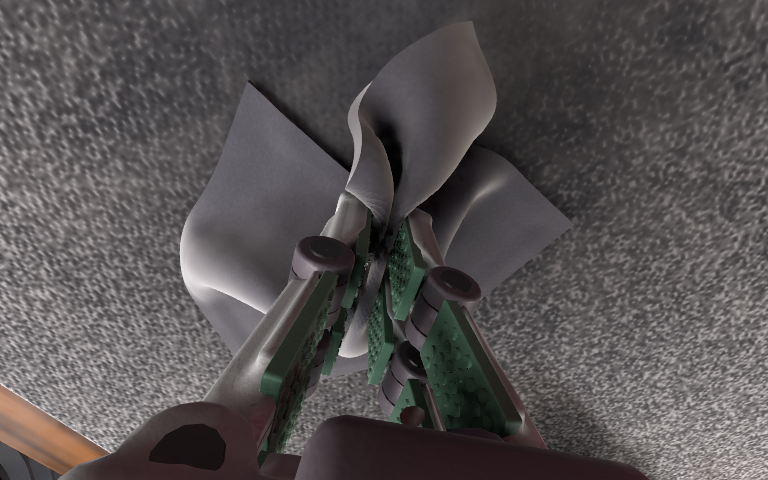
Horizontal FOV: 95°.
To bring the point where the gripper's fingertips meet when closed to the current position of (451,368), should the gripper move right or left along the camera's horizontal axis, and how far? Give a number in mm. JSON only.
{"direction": "right", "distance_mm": 21}

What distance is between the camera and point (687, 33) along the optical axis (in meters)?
0.18

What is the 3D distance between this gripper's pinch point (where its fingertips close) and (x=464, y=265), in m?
0.12

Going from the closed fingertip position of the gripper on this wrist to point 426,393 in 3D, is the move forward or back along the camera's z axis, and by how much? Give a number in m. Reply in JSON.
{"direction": "back", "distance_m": 0.034}

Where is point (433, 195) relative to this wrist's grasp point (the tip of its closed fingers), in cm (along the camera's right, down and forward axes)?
(3.3, -3.8, 6.0)

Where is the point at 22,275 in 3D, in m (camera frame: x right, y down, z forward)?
(-0.245, 0.024, 0.240)

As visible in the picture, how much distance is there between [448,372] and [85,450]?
47.3 cm

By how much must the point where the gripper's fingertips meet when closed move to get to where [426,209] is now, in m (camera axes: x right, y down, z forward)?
(0.029, -0.030, 0.058)

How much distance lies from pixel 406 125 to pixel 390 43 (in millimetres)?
80

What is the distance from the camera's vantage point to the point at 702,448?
354 millimetres

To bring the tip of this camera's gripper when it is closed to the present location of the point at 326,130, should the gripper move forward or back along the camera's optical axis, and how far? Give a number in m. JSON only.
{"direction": "forward", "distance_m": 0.064}

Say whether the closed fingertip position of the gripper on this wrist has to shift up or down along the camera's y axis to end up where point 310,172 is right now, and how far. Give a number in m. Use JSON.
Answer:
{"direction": "up", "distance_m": 0.053}

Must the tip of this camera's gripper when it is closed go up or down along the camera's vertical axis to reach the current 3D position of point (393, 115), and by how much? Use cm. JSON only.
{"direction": "up", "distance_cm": 5.9}

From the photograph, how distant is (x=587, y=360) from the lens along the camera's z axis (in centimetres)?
29.1

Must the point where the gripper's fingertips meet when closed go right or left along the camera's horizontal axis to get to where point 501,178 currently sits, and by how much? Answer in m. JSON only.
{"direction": "right", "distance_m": 0.074}

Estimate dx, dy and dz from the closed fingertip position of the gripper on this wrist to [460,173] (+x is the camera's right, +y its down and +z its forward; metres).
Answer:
(0.048, -0.051, 0.061)

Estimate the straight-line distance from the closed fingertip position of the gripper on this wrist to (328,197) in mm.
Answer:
84

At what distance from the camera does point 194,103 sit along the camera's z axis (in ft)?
0.62

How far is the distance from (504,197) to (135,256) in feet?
0.80

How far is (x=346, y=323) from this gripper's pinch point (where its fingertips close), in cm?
2.7
